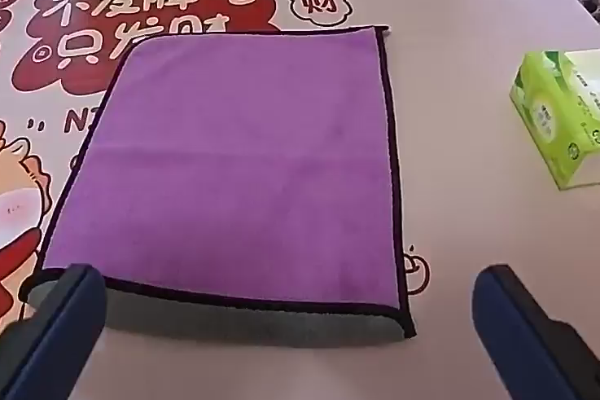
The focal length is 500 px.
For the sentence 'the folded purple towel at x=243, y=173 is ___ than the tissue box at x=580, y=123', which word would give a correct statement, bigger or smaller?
bigger
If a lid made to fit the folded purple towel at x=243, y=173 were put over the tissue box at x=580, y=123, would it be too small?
no
